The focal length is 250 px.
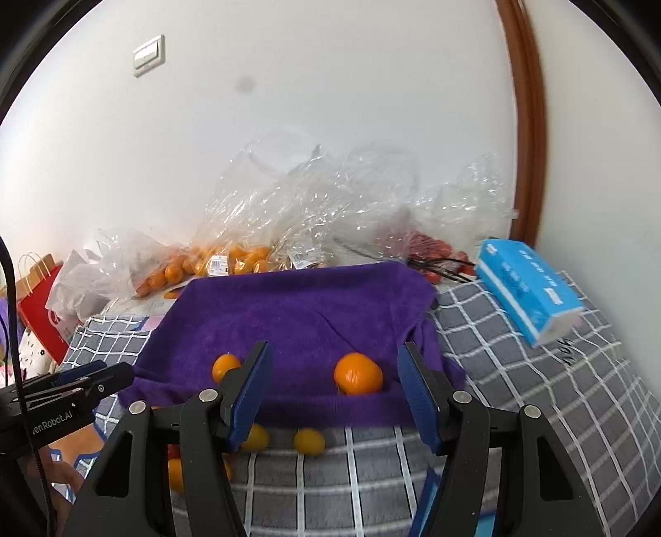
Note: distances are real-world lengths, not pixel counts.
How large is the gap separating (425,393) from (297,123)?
0.462 m

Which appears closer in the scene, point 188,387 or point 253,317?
point 188,387

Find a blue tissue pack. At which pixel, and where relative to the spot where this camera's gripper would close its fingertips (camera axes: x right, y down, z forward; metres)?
(529,289), offset (0.219, -0.027, 0.099)

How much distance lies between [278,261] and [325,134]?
0.246 metres

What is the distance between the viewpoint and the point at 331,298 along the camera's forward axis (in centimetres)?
34.7

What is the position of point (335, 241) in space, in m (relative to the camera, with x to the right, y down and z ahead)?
(0.000, -0.059, 0.376)

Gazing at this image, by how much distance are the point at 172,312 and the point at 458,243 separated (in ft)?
1.521

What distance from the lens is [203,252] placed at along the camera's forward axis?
441 millimetres

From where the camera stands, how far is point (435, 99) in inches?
14.44

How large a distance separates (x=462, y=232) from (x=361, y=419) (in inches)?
13.99

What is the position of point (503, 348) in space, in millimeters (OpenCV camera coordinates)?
(183, 73, 226)

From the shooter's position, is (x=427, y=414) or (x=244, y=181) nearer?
(x=427, y=414)

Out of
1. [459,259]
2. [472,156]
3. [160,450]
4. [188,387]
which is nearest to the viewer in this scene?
[160,450]

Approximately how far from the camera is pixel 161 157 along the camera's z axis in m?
0.394

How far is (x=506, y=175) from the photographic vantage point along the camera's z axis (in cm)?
44.2

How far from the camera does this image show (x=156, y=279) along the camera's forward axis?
16.41 inches

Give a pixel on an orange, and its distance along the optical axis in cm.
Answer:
(357,373), 20.4 cm

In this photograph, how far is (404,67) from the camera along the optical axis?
33.4 centimetres

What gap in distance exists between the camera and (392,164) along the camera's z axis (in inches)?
10.59

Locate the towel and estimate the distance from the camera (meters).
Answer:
(289, 314), 0.328 meters
